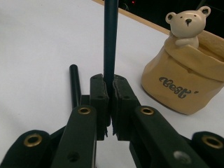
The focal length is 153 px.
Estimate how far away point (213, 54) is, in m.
0.18
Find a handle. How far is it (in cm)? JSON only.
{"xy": [110, 42], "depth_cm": 7.5}
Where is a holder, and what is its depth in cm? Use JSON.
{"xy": [192, 82], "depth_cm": 15.1}
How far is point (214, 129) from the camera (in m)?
0.18
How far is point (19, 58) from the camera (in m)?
0.20
